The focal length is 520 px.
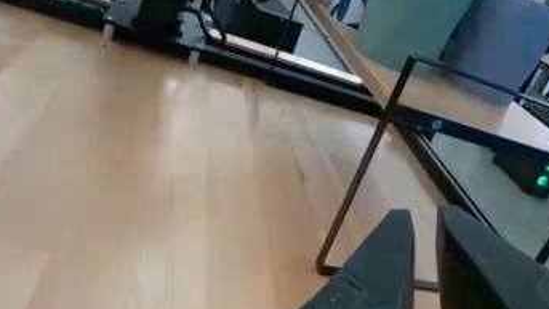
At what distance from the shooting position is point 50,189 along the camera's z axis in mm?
393

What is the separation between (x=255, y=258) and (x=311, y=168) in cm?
18.5

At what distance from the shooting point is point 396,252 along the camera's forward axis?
0.266 feet

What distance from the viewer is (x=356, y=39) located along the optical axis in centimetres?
48.2

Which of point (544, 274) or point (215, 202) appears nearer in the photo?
point (544, 274)

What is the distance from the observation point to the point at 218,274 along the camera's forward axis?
0.365m

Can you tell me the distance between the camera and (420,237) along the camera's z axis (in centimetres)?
49.9

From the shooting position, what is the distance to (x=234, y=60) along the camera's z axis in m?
0.746

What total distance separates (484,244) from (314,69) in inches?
29.65

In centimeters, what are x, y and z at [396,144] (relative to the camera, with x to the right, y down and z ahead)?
(17.4, -1.4, 71.9)

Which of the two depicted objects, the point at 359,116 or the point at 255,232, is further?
the point at 359,116

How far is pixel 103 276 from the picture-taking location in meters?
0.334

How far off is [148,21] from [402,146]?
0.380m

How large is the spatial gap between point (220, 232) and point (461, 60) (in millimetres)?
261

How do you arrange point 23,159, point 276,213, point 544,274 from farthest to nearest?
1. point 276,213
2. point 23,159
3. point 544,274

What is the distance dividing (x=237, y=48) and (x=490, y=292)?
75.3 cm

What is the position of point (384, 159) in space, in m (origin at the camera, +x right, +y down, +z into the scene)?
(0.143, 0.006, 0.655)

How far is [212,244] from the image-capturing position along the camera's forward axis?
394mm

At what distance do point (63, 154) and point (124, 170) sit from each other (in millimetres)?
45

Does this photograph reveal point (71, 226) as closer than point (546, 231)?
Yes

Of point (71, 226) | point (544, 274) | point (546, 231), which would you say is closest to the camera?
point (544, 274)

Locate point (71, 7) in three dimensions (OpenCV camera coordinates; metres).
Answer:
(-0.247, -0.184, 0.698)

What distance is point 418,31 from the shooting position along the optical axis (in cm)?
41.5
